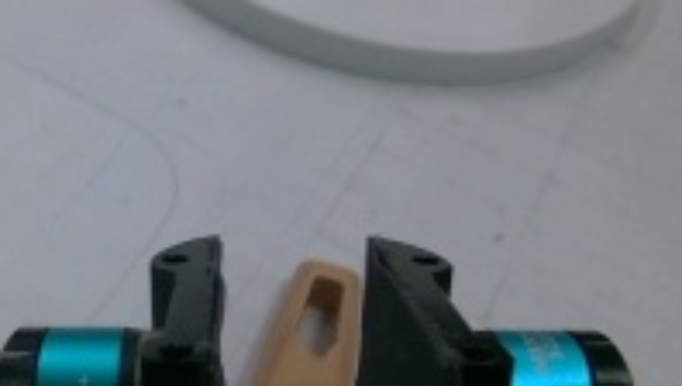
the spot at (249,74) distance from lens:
9.4in
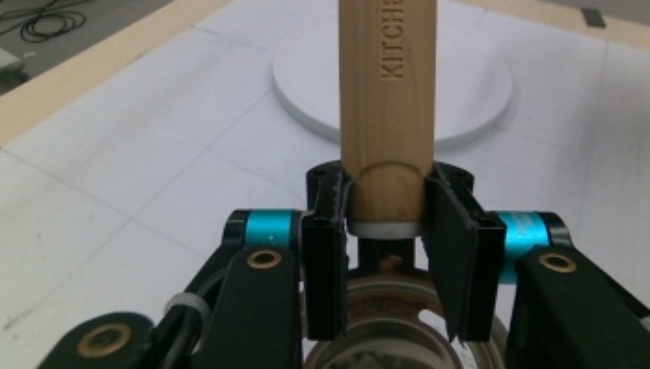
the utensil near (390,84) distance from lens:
3.3in
